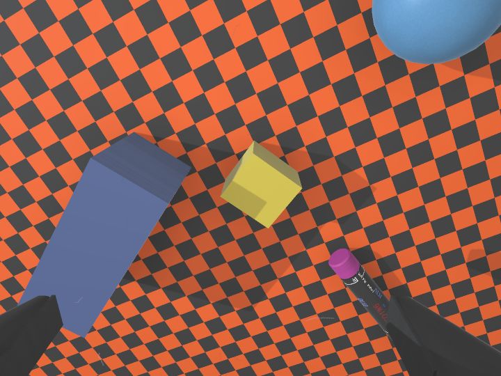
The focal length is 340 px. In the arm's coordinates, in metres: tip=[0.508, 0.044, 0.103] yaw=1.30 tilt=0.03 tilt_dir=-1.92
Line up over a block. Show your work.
Block: pixel (261, 184)
Going straight down, the gripper lands at: (239, 204)
Gap right in the image ≈ 0.012 m
Gap up in the image ≈ 0.012 m
Image right, in the arm's axes = (cos(yaw), sin(yaw)) = (cos(1.30), sin(1.30)) = (0.267, 0.964)
Image up, in the arm's axes = (-sin(yaw), cos(yaw)) = (-0.964, 0.267)
Move = gap right × image right + gap up × image up = 0.012 × (0.267, 0.964) + 0.012 × (-0.964, 0.267) = (-0.008, 0.015) m
Target = tip + move = (0.508, 0.044) + (-0.008, 0.015) = (0.500, 0.059) m
Distance to move = √((-0.008)² + 0.015²) = 0.017 m
Lined up before moving (within 0.02 m)? 0.017 < 0.02, so yes
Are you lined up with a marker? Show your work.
Marker: pixel (360, 285)
Going straight down, the gripper lands at: (239, 204)
Gap right in the image ≈ 0.079 m
Gap up in the image ≈ -0.063 m
Image right, in the arm's axes = (cos(yaw), sin(yaw)) = (cos(1.30), sin(1.30)) = (0.267, 0.964)
Image up, in the arm's axes = (-sin(yaw), cos(yaw)) = (-0.964, 0.267)
Move = gap right × image right + gap up × image up = 0.079 × (0.267, 0.964) + (-0.063) × (-0.964, 0.267) = (0.082, 0.059) m
Target = tip + move = (0.508, 0.044) + (0.082, 0.059) = (0.590, 0.103) m
Distance to move = √(0.082² + 0.059²) = 0.101 m
Lined up (within 0.02 m)? 0.101 ≥ 0.02, so no
